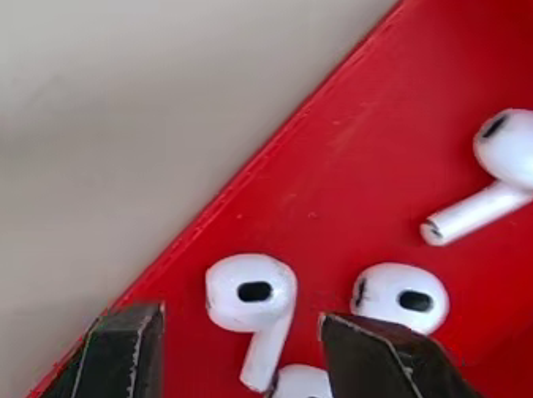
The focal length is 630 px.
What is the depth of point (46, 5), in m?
0.111
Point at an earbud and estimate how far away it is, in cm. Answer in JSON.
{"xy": [527, 149], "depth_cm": 11.6}
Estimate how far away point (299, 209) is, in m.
0.125
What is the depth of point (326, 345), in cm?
10.5
